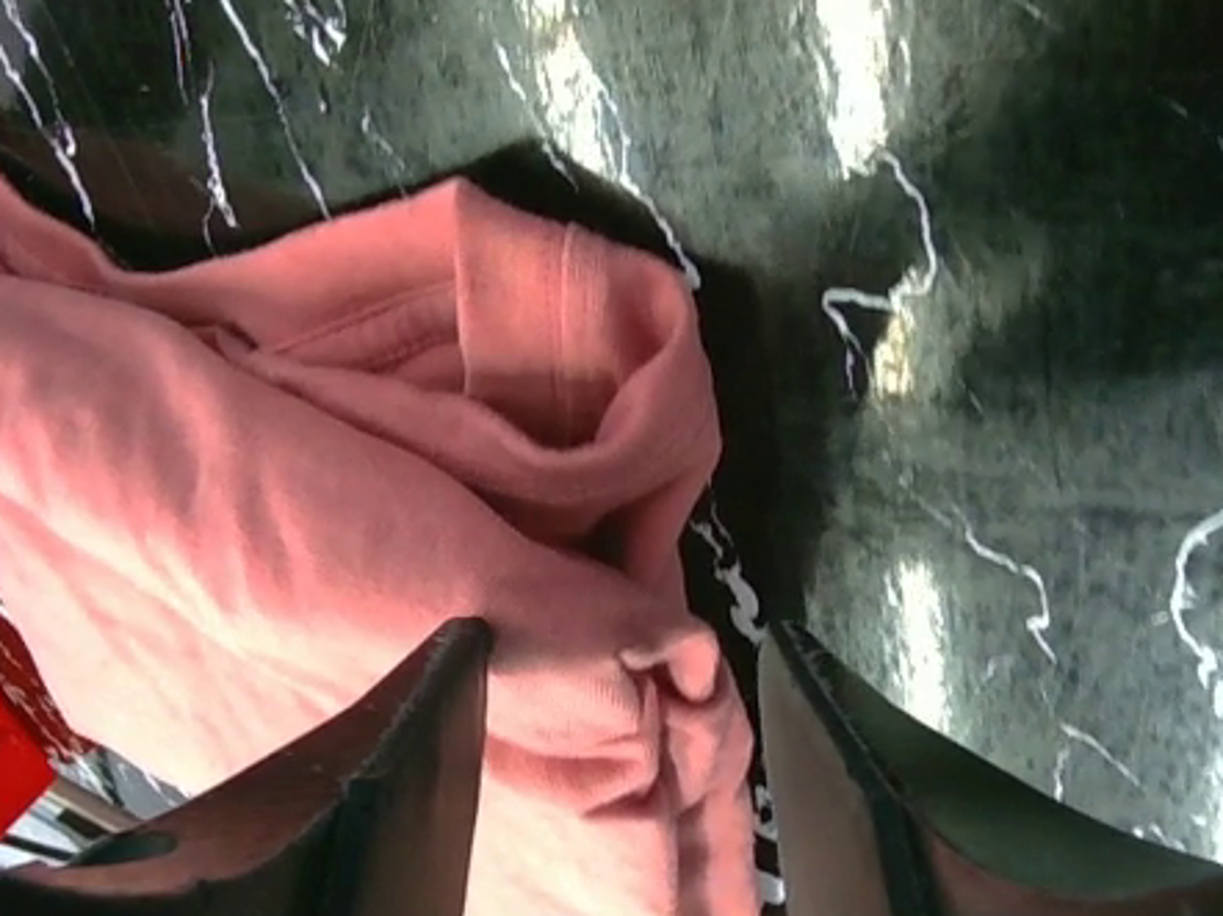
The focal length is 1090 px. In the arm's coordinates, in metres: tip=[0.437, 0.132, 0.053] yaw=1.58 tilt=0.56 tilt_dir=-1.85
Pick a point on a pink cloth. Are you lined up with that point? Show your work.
Pink cloth: at (244, 471)
Spot straight below the gripper: (768, 456)
Error right in the image ≈ -0.076 m
Error up in the image ≈ -0.004 m
Image right, in the arm's axes = (cos(yaw), sin(yaw)) = (cos(1.58), sin(1.58)) = (-0.009, 1.000)
Image up, in the arm's axes = (-sin(yaw), cos(yaw)) = (-1.000, -0.009)
Move = error right * image right + error up * image up = -0.076 * (-0.009, 1.000) + (-0.004) * (-1.000, -0.009) = (0.005, -0.076) m
Target = tip + move = (0.437, 0.132) + (0.005, -0.076) = (0.442, 0.056) m
Length of the move = sqrt(0.005^2 + (-0.076)^2) = 0.076 m
Lined up (within 0.02 m)? 0.076 >= 0.02, so no
